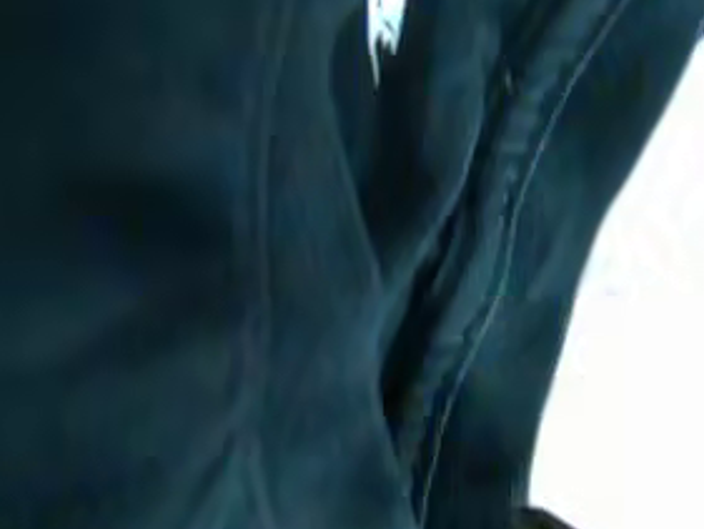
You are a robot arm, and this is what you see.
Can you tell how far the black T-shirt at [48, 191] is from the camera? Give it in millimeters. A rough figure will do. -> Its depth is about 115 millimetres.
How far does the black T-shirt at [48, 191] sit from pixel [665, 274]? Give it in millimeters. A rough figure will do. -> Looks like 134 millimetres.
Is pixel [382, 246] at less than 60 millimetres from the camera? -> no
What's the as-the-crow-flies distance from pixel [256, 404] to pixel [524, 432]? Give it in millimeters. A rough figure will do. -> I get 69 millimetres.
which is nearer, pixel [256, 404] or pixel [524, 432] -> It looks like pixel [256, 404] is nearer.
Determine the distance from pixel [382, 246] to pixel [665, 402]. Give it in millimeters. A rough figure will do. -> Close to 101 millimetres.
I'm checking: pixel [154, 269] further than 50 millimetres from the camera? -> yes
